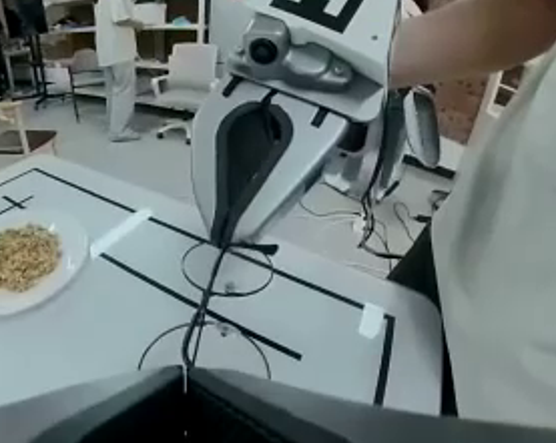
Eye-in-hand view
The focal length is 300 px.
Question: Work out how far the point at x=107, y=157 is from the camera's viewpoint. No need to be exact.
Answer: The camera's distance to the point at x=107, y=157 comes out to 220 centimetres.

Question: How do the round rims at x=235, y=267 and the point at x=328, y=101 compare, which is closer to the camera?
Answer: Looking at the round rims at x=235, y=267 and the point at x=328, y=101, what sits nearer the lens is the point at x=328, y=101.

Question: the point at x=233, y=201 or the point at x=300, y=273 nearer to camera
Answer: Comparing the point at x=233, y=201 with the point at x=300, y=273, the nearer to the camera is the point at x=233, y=201.

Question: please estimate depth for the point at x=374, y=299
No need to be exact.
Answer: Measured from the camera, the point at x=374, y=299 is 30 centimetres away.

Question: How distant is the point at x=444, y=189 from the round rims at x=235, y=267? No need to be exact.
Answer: The estimated distance from the point at x=444, y=189 to the round rims at x=235, y=267 is 294 centimetres.

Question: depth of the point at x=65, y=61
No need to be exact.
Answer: From the viewpoint of this photo, the point at x=65, y=61 is 319 centimetres away.

